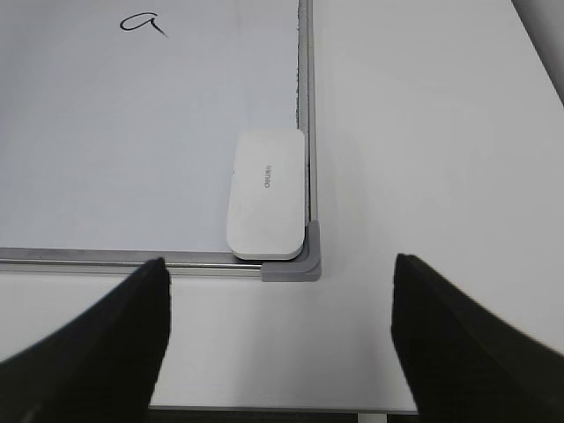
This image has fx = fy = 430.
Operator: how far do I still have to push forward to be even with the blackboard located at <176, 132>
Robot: Roughly 32.9 centimeters.
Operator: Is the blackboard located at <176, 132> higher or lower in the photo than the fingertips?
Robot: Higher.
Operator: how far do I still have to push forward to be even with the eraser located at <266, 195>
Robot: Roughly 24.5 centimeters.
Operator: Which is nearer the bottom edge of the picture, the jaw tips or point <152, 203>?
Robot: The jaw tips.
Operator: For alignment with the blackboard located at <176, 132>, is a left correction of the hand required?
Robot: Yep.
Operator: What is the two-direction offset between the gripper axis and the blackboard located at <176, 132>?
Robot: Left by 9.8 centimeters; down by 5.0 centimeters.
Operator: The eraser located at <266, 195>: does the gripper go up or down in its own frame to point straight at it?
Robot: Down.
